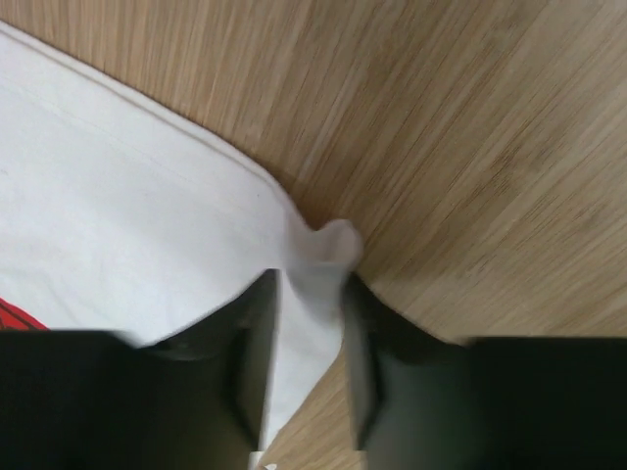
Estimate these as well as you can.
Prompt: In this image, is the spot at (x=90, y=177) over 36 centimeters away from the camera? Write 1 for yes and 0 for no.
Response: 0

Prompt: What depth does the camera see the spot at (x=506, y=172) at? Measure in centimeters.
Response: 11.0

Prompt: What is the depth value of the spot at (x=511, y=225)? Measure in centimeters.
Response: 11.8

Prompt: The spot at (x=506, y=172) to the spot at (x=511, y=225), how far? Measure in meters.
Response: 0.018

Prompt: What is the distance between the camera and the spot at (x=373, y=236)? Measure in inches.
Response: 5.5

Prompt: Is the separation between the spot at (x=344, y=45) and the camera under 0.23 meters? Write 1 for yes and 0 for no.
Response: 1

